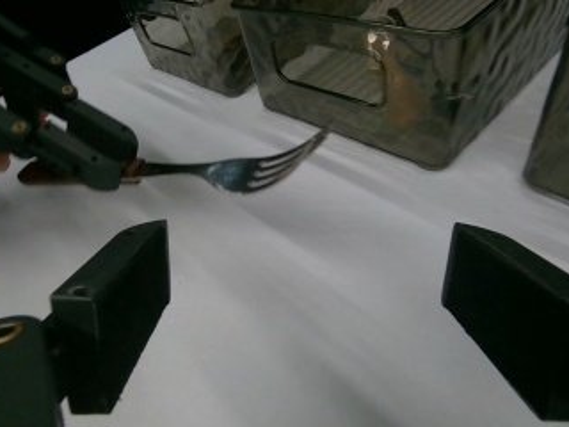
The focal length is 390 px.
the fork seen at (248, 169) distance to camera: 17.1 cm
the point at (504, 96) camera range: 22.8 cm
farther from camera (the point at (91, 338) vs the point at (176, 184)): The point at (176, 184)
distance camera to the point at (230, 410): 15.2 cm
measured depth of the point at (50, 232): 25.6 cm
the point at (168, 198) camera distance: 25.2 cm
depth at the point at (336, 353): 15.8 cm
